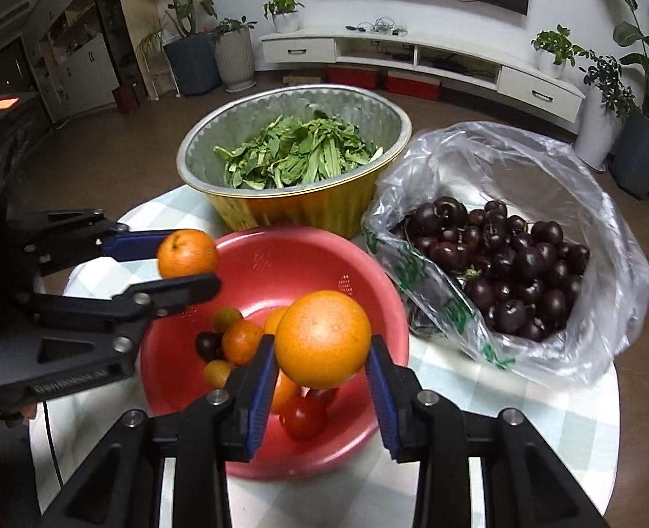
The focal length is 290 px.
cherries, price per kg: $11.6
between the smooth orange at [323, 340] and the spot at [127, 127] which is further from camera spot at [127, 127]
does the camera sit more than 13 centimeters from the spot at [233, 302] Yes
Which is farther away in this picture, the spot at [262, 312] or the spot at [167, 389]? spot at [262, 312]
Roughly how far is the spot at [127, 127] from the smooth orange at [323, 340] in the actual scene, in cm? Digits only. 269.4
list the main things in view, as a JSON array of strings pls ["robot grippers", "oranges", "red plastic bowl", "small tomatoes", "gold-sided metal bowl", "leafy greens", "clear plastic bag", "dark cherries", "checked table covering", "white cabinet", "potted plants"]
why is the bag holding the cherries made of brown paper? It isn't paper, the cherries are in a clear plastic bag.
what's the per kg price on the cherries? The cherries are $11.6 per kg.
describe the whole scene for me Two black grippers are working over a round table with a pale checked covering, each at an orange. On the table are a red bowl of small fruit, a metal bowl of leafy greens and a plastic bag of dark cherries. Behind it is a room with a brown floor, a low white cabinet and potted plants.
